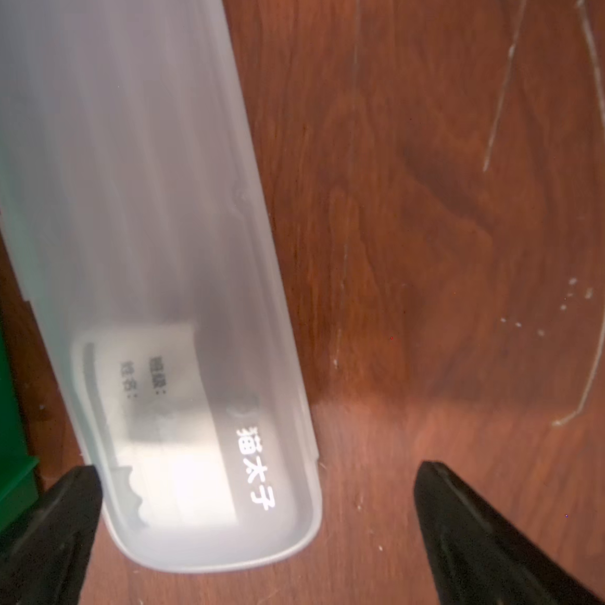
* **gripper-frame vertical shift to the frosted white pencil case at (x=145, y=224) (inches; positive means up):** 2.2
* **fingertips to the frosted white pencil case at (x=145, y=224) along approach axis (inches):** 1.8
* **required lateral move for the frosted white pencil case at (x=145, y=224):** left
